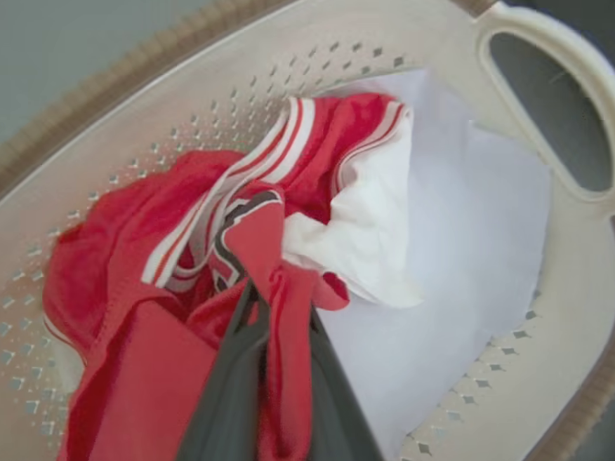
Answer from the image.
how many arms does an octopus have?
eight

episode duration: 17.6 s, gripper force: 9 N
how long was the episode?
The episode lasted 17.6 s.

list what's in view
basket, red and white clothing, white sheet-like item, dark gripper fingers

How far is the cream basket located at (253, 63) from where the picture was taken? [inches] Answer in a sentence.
The depth is 7.3 inches.

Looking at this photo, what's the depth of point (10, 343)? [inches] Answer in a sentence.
It's about 5.9 inches away.

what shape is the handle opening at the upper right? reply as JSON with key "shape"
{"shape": "oval"}

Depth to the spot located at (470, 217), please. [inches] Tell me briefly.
Approximately 8.7 inches.

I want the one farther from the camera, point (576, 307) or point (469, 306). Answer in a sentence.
Point (469, 306) is the farther one.

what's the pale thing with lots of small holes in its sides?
a plastic laundry basket

